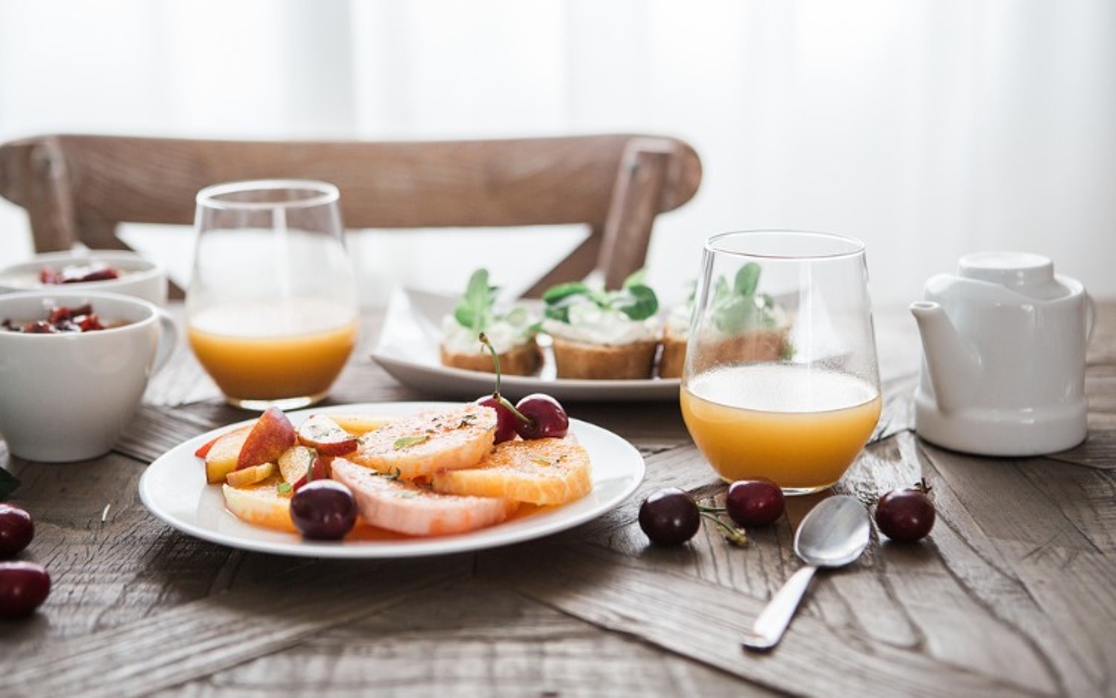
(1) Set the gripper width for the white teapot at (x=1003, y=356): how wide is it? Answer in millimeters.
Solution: ~96 millimeters
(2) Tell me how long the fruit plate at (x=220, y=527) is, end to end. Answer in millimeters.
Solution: ~202 millimeters
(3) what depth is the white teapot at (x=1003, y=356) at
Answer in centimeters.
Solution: ~90.7 centimeters
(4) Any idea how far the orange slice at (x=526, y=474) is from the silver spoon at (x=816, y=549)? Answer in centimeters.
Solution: ~12.1 centimeters
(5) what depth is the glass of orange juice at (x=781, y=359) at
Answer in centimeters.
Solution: ~82.2 centimeters
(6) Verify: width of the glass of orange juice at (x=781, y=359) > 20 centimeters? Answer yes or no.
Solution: no
